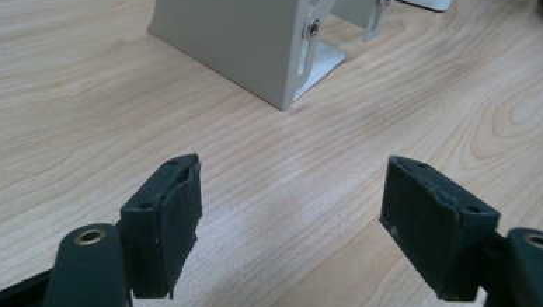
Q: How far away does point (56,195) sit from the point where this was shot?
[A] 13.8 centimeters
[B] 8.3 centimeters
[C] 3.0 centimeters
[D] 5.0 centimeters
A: [A]
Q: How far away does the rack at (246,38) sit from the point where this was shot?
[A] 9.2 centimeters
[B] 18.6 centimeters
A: [B]
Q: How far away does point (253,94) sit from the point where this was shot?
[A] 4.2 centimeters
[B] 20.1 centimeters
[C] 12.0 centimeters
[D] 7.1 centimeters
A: [B]
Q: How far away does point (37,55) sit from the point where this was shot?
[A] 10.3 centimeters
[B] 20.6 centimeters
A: [B]
